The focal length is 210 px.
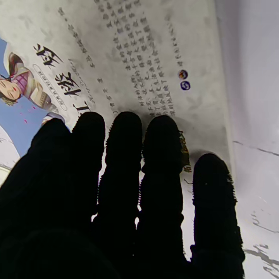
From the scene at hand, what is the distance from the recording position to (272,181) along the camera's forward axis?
11.6 centimetres

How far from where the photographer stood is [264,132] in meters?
0.10

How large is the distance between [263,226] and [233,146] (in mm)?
61

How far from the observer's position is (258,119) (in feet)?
0.33

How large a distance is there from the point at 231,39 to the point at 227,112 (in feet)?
0.11

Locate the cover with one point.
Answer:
(110, 58)

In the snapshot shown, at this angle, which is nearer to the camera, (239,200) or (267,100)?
(267,100)

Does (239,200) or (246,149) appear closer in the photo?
(246,149)

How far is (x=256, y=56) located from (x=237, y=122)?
3.1 centimetres

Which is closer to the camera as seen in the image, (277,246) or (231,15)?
(231,15)

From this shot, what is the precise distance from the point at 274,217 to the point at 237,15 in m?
0.11

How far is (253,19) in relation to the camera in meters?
0.08

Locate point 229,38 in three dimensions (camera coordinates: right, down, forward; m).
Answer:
(0.036, -0.040, 0.090)

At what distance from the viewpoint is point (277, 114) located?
0.10 m

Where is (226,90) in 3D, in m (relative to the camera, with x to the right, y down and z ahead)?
(0.039, -0.022, 0.101)

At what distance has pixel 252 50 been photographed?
88 millimetres

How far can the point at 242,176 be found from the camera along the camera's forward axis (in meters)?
0.12

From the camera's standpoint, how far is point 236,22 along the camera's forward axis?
0.282 ft
